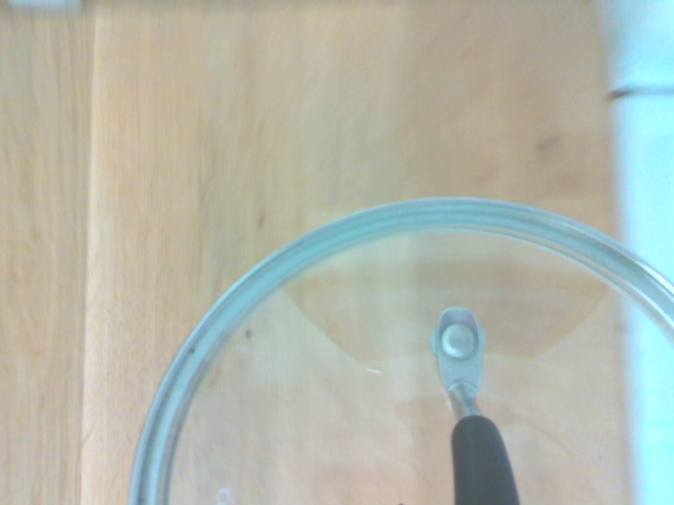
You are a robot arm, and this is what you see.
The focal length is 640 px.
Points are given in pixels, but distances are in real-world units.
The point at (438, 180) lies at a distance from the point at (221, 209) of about 10.8 centimeters.
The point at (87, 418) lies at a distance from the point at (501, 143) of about 23.9 centimeters.
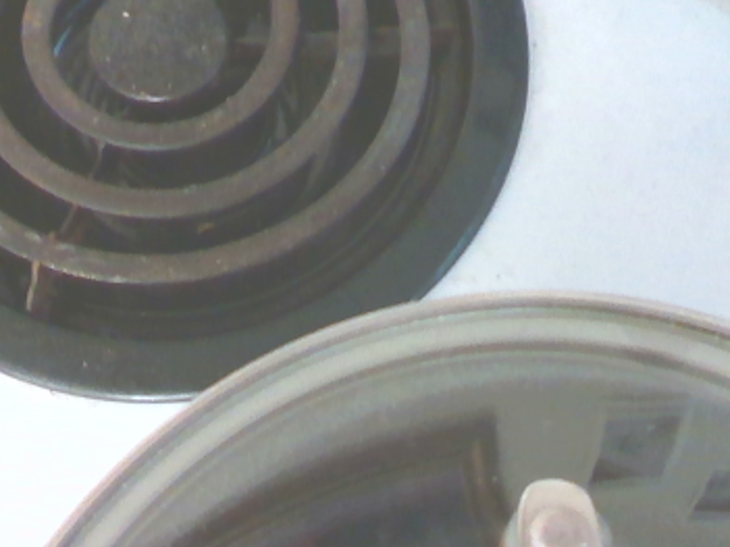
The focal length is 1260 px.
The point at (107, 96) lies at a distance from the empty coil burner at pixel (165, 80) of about 1.5 centimeters.
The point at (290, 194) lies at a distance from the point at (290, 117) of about 2.1 centimeters.
